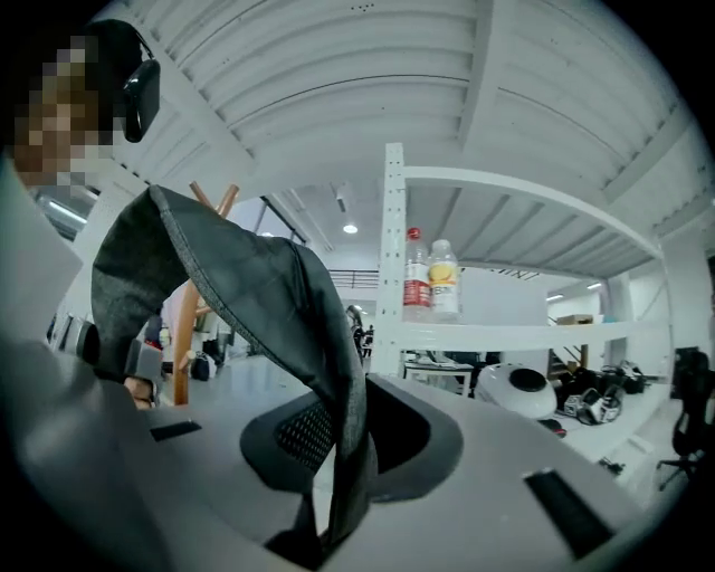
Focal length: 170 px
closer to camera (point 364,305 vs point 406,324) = Point 406,324
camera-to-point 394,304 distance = 12.0in
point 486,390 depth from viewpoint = 23.9in
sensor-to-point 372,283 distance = 213.7in
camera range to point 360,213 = 178.4in
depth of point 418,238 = 14.2in
